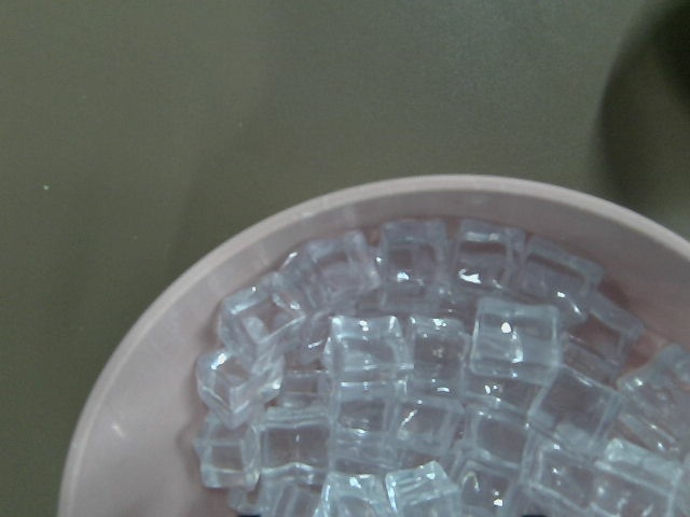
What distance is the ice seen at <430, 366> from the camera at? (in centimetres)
Approximately 16.7 centimetres.
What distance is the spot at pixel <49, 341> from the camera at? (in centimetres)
Approximately 22.6 centimetres.
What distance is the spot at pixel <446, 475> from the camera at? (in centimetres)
Approximately 17.1 centimetres.
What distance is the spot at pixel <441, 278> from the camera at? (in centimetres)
Approximately 15.8 centimetres.
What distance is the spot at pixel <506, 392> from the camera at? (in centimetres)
Approximately 16.2 centimetres.
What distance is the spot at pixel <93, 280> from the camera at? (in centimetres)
Approximately 22.3 centimetres.
